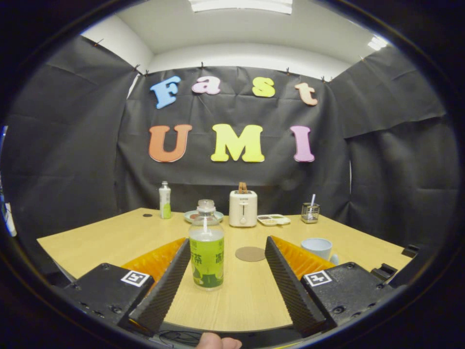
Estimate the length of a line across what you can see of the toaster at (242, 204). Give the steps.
Physical size ≈ 12.5 cm
Opposite edges: (229, 204), (257, 205)
Apparent size = √((257 - 229)² + (205 - 204)²) = 28 px
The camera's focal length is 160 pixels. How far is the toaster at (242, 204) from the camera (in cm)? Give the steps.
Depth = focal length · physical size / apparent size = 160 · 12.5 / 28 = 71.4 cm
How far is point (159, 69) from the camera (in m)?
1.081
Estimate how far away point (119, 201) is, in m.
0.903
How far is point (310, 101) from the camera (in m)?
1.002
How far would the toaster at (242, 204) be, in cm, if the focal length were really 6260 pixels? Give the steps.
Depth = focal length · physical size / apparent size = 6260 · 12.5 / 28 = 2794.6 cm
